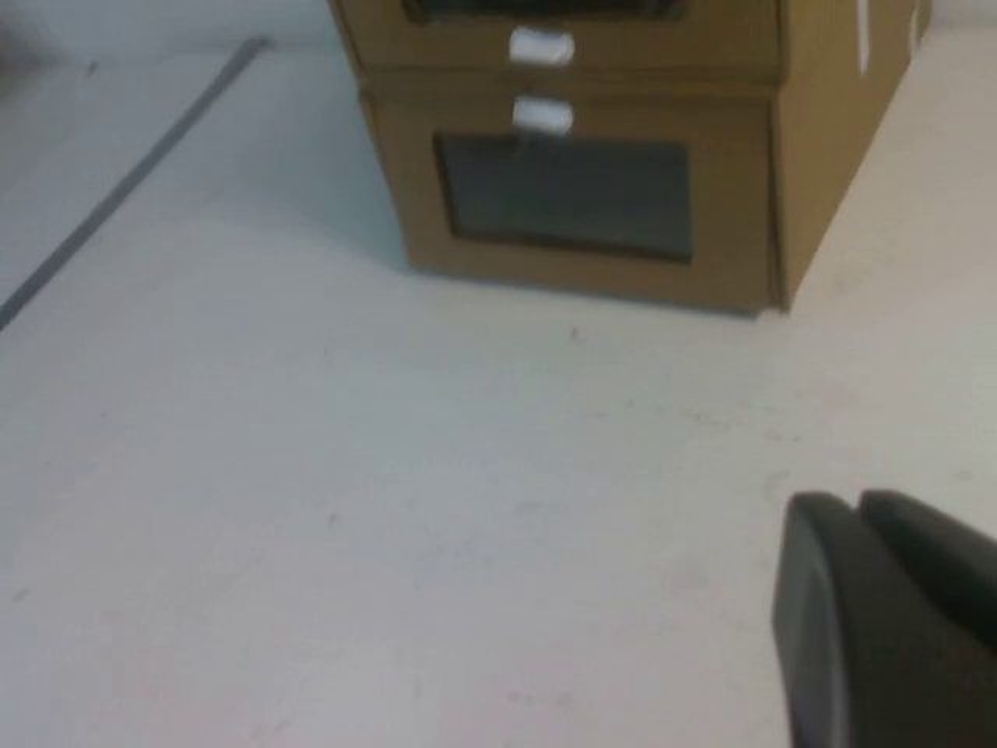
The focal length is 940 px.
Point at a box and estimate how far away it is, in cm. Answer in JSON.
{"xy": [694, 194], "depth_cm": 52.7}
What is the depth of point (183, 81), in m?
1.132
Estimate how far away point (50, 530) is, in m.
0.601
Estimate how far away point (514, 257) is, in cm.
63.0
